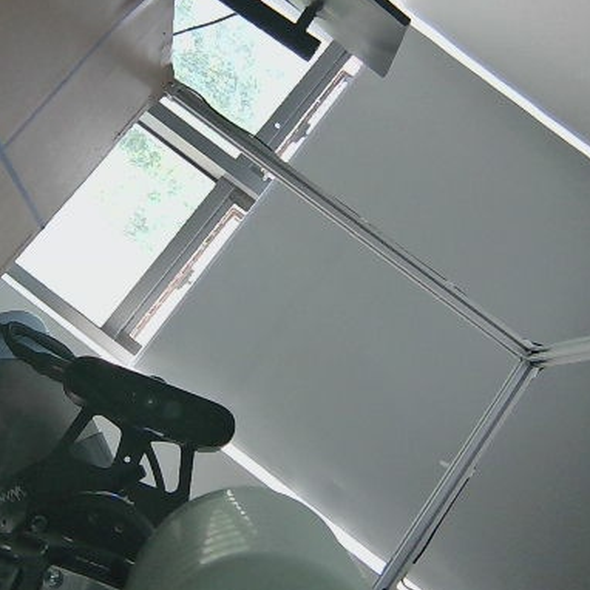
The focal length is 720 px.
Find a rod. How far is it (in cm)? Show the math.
Position in the image: (328, 206)
Endpoints: (168, 86), (529, 354)
Span in the image = sqrt((529 - 168)^2 + (354 - 86)^2) = 450 px
Actual span: about 90.6 cm
Depth = focal length * actual span / span in the image = 720 * 90.6 / 450 = 145.0 cm
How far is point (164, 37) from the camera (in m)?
1.264
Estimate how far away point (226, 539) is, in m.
0.210
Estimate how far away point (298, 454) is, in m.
2.540
